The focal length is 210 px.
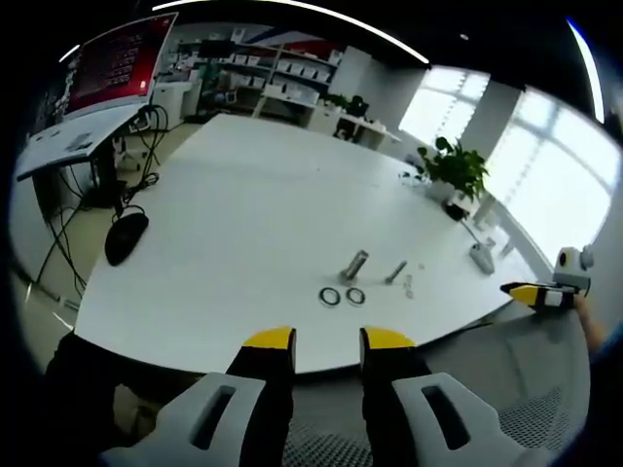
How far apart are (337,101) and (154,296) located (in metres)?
4.13

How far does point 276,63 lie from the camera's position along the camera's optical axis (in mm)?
2858

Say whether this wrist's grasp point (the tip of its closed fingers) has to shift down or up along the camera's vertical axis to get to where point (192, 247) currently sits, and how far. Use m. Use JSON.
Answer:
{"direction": "up", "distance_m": 0.034}

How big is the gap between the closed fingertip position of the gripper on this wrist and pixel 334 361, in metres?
0.17

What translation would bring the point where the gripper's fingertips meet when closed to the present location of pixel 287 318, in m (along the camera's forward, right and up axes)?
(0.144, -0.047, -0.062)

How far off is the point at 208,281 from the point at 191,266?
0.134 feet

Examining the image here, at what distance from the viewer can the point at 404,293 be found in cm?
38.5

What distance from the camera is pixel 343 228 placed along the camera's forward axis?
47.8 cm

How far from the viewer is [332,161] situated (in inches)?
32.08

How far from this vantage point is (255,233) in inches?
14.43

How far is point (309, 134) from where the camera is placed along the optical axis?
1059 millimetres

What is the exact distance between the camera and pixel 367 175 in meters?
0.84

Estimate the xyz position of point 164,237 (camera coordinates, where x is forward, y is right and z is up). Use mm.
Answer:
(276, -274, -1)

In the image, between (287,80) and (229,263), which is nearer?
(229,263)

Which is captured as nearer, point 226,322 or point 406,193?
point 226,322

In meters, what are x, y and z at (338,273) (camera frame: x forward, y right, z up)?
(0.367, 0.027, -0.065)

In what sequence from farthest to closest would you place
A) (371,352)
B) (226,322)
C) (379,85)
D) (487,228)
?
1. (379,85)
2. (487,228)
3. (226,322)
4. (371,352)

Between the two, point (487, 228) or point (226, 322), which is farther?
point (487, 228)

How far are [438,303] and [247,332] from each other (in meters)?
0.40

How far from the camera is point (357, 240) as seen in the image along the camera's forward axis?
46.3cm

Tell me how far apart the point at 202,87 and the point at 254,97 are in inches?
43.54

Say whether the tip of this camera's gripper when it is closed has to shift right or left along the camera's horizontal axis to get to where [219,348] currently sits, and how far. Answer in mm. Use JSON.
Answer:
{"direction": "left", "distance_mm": 124}

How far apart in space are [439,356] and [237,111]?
4.43 metres

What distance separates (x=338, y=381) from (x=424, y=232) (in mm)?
570

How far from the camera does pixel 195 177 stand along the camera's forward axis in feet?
1.40

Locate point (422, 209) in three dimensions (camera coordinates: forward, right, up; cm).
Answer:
(80.2, 42.4, 11.9)

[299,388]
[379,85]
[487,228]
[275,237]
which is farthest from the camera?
[379,85]
